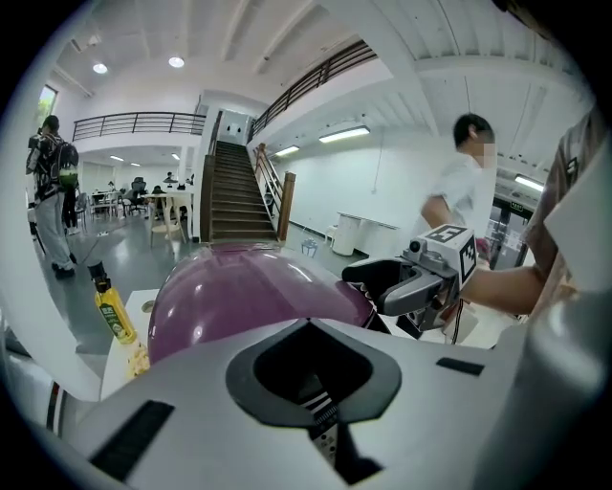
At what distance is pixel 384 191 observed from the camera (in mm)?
2370

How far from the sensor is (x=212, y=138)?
2.818 metres

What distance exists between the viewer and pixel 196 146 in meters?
3.832

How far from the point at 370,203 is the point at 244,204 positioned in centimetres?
263.4

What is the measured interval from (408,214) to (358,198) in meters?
1.080

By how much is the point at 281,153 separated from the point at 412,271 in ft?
15.799

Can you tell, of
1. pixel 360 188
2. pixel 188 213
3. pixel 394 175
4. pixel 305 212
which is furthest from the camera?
pixel 305 212

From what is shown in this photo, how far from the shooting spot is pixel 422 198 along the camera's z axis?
1878mm

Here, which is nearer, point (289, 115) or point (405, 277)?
point (405, 277)

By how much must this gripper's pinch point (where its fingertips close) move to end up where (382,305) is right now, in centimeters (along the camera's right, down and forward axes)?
(6.7, 0.3, 1.7)

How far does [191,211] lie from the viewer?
6.127ft

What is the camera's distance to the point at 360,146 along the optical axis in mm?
2607

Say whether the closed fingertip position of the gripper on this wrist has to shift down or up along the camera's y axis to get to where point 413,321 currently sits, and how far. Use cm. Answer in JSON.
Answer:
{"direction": "down", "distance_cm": 5.8}

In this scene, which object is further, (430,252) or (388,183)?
(388,183)

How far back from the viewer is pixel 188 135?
351.2 cm

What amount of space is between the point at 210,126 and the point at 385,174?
9.732ft

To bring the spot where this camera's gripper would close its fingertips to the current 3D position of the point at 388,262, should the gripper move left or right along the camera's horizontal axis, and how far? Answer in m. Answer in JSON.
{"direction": "right", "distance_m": 0.126}

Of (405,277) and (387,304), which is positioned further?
(405,277)

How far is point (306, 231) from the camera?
4.090 meters

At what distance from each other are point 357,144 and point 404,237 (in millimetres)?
2205

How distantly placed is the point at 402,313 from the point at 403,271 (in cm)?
10.0

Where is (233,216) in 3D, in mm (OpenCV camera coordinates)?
(-1390, -606, 2612)

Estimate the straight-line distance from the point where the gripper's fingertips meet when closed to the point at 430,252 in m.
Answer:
0.190

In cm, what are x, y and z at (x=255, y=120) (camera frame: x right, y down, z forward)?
(-208.3, -538.4, 473.5)

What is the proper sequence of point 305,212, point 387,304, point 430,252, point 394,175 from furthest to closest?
1. point 305,212
2. point 394,175
3. point 430,252
4. point 387,304

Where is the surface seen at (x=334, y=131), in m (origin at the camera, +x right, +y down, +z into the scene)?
(0.664, -2.684, 2.773)

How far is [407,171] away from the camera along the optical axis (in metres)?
1.984
